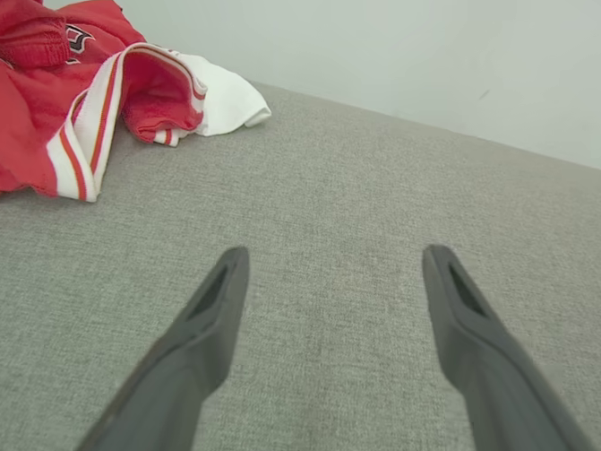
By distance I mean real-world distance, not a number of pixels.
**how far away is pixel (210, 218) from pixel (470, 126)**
That's roughly 0.548m.

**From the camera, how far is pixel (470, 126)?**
Depth: 0.666m.

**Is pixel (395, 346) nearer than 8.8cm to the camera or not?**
nope

